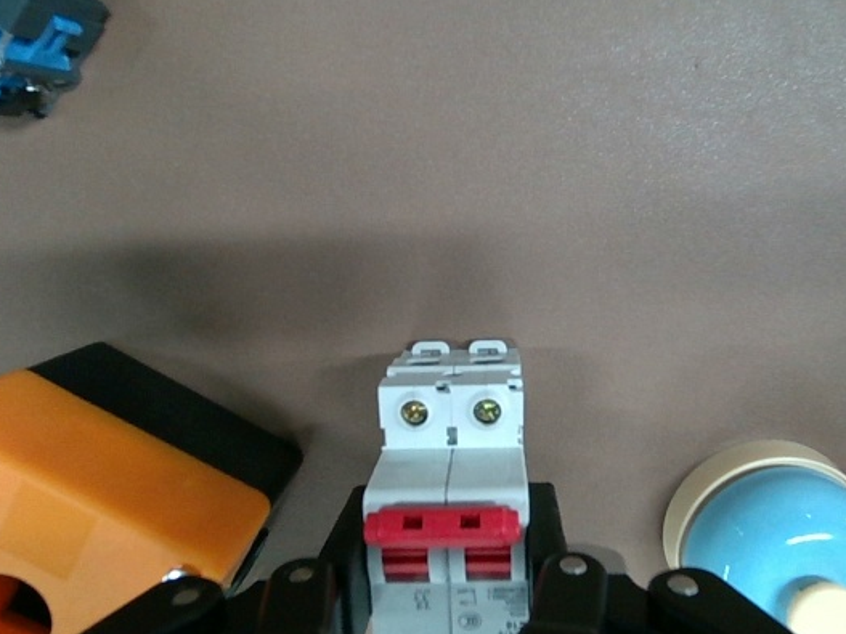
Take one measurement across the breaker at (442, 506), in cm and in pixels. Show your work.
True size: about 3.6 cm
Opposite edges: (363, 509), (528, 504)
Size in the image = sqrt((528 - 363)^2 + (509 - 504)^2) = 165 px
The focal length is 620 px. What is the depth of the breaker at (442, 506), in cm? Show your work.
Distance from the camera = focal length * true size / size in the image = 620 * 3.6 / 165 = 13.5 cm
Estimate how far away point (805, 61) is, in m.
0.18
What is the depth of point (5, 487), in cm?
13.3
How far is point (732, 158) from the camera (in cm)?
18.2
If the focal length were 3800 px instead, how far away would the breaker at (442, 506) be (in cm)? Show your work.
Distance from the camera = focal length * true size / size in the image = 3800 * 3.6 / 165 = 82.9 cm
